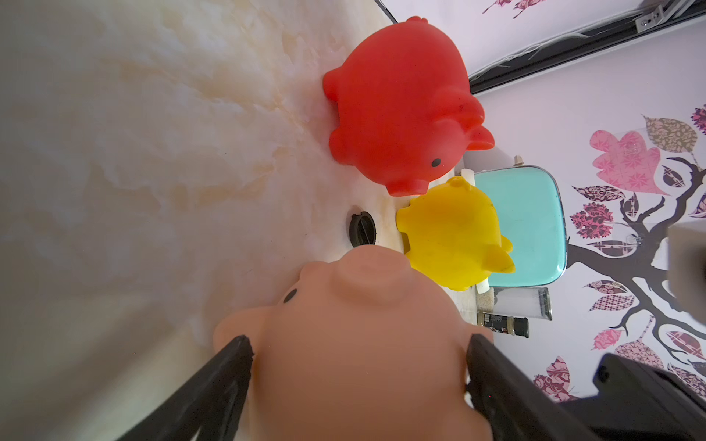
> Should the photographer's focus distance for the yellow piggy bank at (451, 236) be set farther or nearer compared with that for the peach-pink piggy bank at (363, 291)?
farther
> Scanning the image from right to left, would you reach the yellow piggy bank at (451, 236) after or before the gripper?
before
